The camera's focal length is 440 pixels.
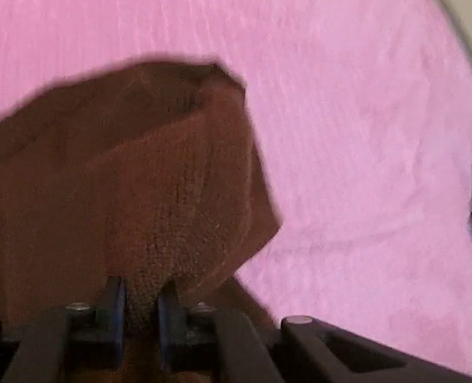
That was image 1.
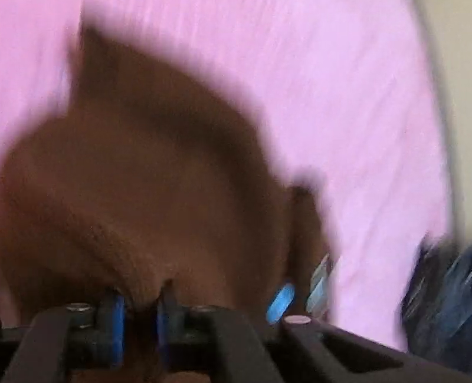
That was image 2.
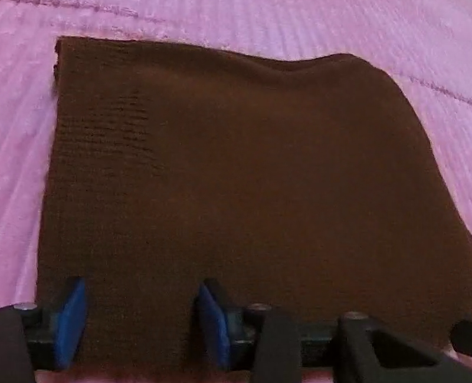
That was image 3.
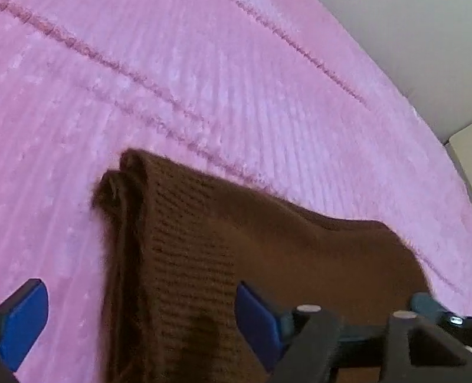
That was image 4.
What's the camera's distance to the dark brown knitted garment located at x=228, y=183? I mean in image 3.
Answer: 223 mm
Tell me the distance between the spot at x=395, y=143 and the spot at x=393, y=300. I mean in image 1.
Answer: 240 mm
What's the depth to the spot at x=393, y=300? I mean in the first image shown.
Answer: 505 mm
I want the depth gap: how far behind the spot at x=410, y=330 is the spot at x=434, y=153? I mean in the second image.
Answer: 300 mm
